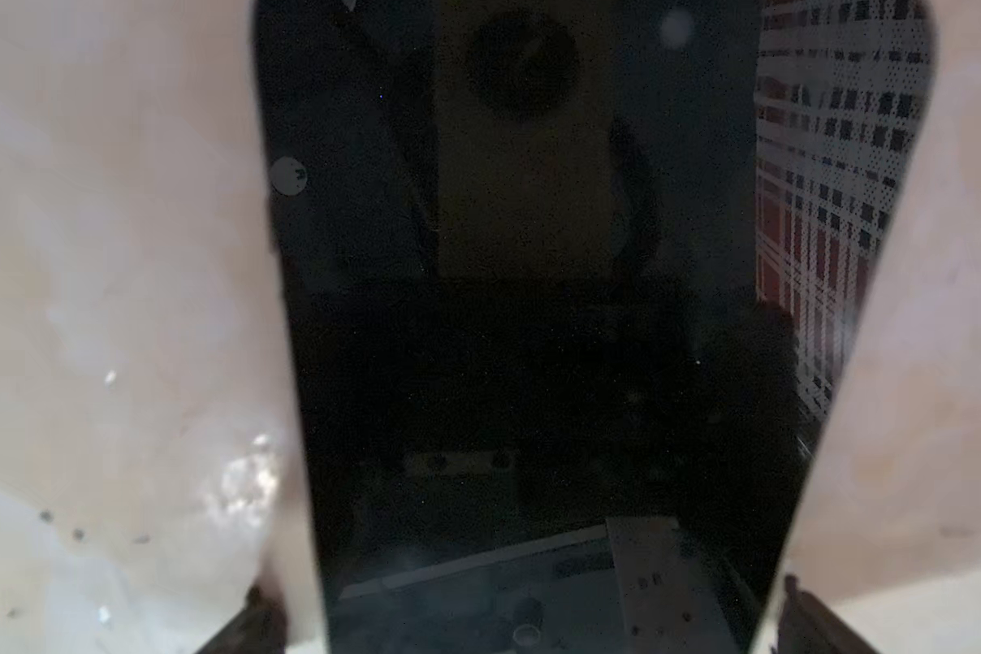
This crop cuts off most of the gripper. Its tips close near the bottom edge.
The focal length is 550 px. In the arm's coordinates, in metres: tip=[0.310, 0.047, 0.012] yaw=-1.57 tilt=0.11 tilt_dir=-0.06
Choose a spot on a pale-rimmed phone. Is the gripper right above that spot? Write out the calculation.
Pale-rimmed phone: pixel (532, 320)
Where the gripper would land: (522, 637)
Offset right in the picture ≈ 0.001 m
Offset up in the picture ≈ 0.056 m
Picture right, in the arm's axes = (cos(yaw), sin(yaw)) = (cos(-1.57), sin(-1.57)) = (0.001, -1.000)
Picture up, in the arm's axes = (-sin(yaw), cos(yaw)) = (1.000, 0.001)
Move = offset right * picture right + offset up * picture up = 0.001 * (0.001, -1.000) + 0.056 * (1.000, 0.001) = (0.056, -0.001) m
Goal = tip + move = (0.310, 0.047) + (0.056, -0.001) = (0.366, 0.046) m
Length of the move = sqrt(0.056^2 + (-0.001)^2) = 0.056 m
Lined up (within 0.02 m)? 0.056 >= 0.02, so no
